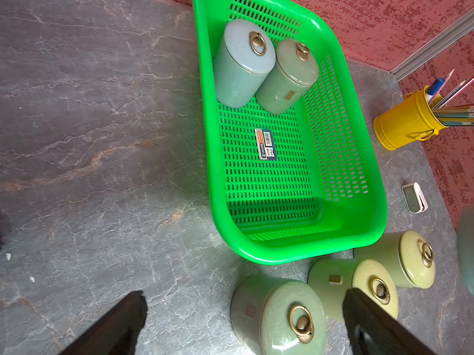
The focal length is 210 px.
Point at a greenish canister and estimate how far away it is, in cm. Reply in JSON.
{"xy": [278, 319], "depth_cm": 19.4}
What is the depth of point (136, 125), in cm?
27.9
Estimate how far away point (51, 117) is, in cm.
24.1
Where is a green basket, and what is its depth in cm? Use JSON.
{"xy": [297, 207], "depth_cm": 35.1}
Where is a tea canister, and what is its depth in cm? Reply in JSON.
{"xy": [245, 56], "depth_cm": 27.0}
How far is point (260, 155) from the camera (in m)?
0.348
